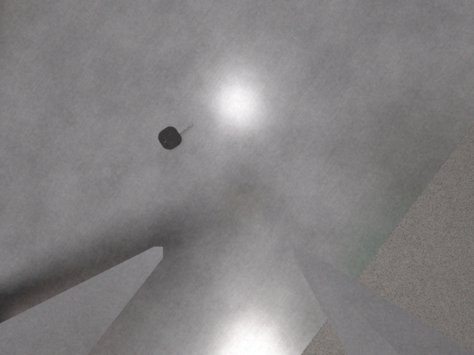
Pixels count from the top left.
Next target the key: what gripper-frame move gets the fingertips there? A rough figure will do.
7cm to the left / 11cm up / 8cm forward
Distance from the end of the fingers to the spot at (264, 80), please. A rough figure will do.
~20cm
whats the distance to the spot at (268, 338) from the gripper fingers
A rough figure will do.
~16cm
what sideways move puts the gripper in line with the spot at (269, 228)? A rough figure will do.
5cm to the right
